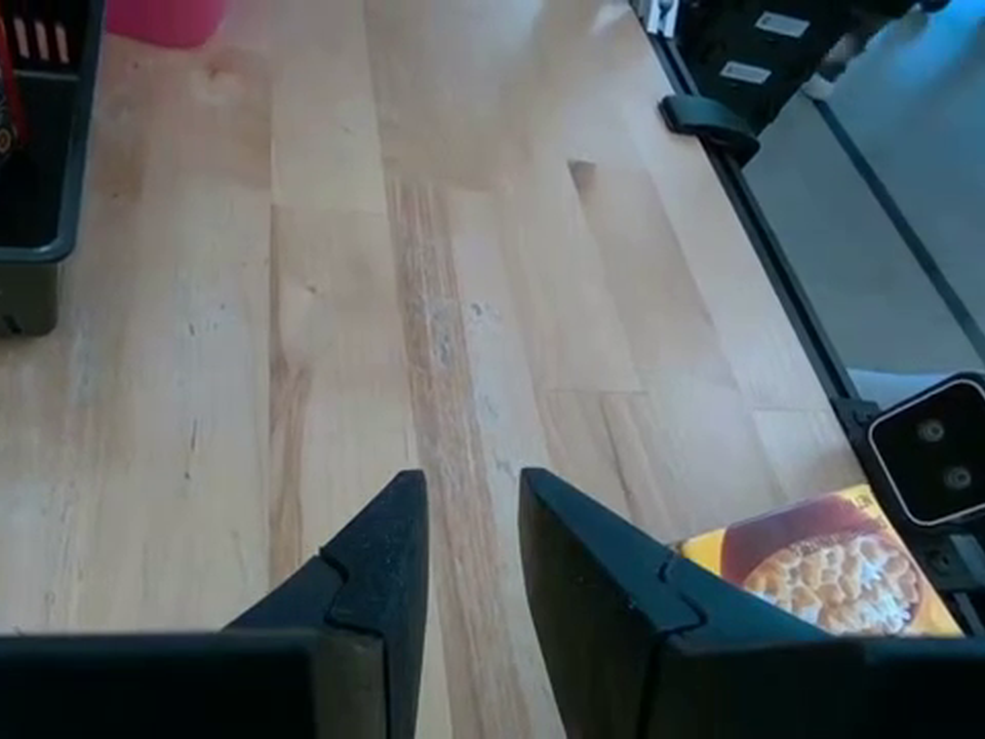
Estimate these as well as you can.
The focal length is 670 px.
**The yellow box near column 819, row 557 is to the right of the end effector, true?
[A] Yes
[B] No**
A

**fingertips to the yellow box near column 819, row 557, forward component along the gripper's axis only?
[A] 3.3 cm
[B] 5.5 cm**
B

